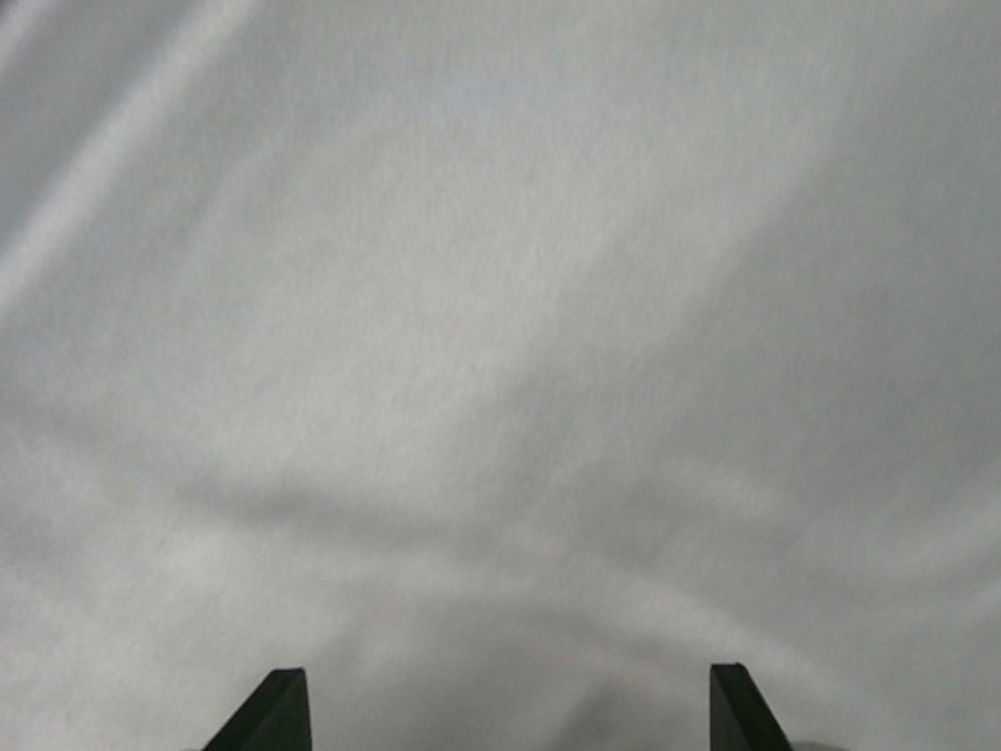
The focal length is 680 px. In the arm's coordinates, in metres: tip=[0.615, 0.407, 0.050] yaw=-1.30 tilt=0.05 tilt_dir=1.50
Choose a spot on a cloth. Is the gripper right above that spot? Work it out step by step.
Cloth: pixel (503, 365)
Where the gripper would land: (529, 597)
Gap right in the image ~ -0.007 m
Gap up in the image ~ 0.073 m
Image right, in the arm's axes = (cos(yaw), sin(yaw)) = (cos(-1.30), sin(-1.30)) = (0.267, -0.964)
Image up, in the arm's axes = (-sin(yaw), cos(yaw)) = (0.964, 0.267)
Move = gap right * image right + gap up * image up = -0.007 * (0.267, -0.964) + 0.073 * (0.964, 0.267) = (0.069, 0.026) m
New position = tip + move = (0.615, 0.407) + (0.069, 0.026) = (0.684, 0.433) m
Distance to move = sqrt(0.069**2 + 0.026**2) = 0.074 m
Lined up (within 0.02 m)? 0.074 >= 0.02, so no
